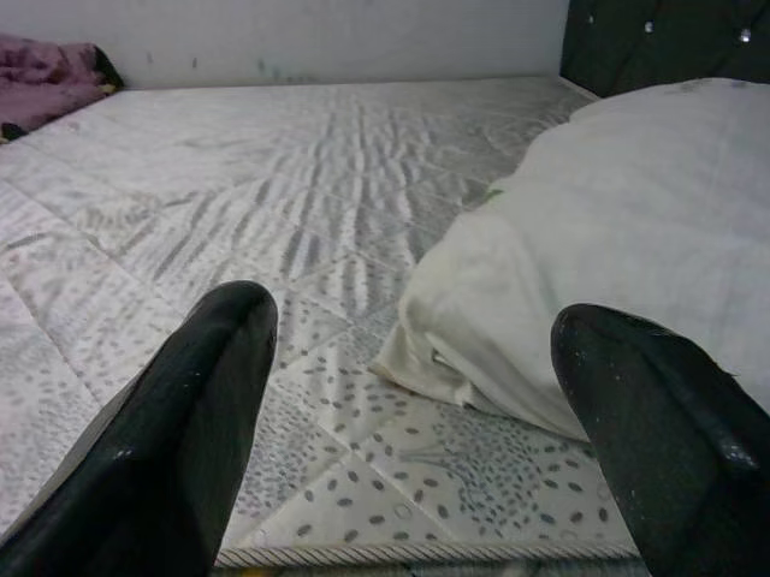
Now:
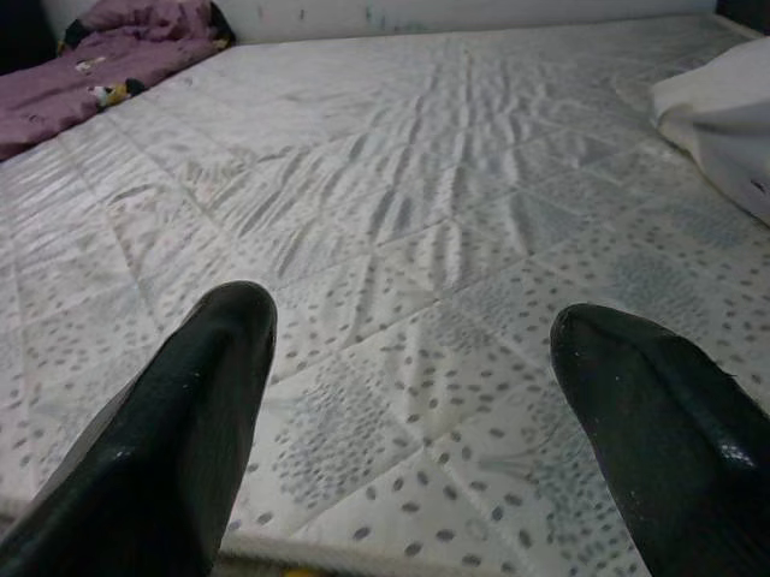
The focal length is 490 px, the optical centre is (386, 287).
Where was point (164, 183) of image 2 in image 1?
[61, 231]
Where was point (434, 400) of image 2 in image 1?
[357, 410]
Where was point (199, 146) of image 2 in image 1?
[96, 192]
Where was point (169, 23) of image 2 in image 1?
[47, 66]
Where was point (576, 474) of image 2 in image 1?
[479, 455]
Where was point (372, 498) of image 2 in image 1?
[310, 499]
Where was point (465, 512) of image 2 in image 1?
[391, 499]
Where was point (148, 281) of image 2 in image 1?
[59, 329]
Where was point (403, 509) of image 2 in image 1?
[338, 504]
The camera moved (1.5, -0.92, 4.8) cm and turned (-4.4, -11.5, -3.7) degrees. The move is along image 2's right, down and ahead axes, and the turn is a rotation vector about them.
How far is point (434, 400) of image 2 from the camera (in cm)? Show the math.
Match in image 1: (357, 410)
Lens distortion: small
Without the rotation = (357, 410) rotated by (4.4, 11.5, 3.7) degrees = (449, 372)
Shift in y = 372 - 400 = -28 px
Pixels from centre = 372 - 287 = 85 px
Depth = (focal length * move down - pixels from centre * move ahead) / shift = (490 * (-0.92) - 85 * 4.8) / (-28) = (-450.8 - 408) / (-28) = -858.8 / (-28) = 30.7 cm
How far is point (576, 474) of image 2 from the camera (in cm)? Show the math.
Match in image 1: (479, 455)
Lens distortion: small
Without the rotation = (479, 455) rotated by (4.4, 11.5, 3.7) degrees = (572, 431)
Shift in y = 431 - 474 = -43 px
Pixels from centre = 431 - 287 = 144 px
Depth = (focal length * move down - pixels from centre * move ahead) / shift = (490 * (-0.92) - 144 * 4.8) / (-43) = (-450.8 - 691.2) / (-43) = -1142 / (-43) = 26.6 cm
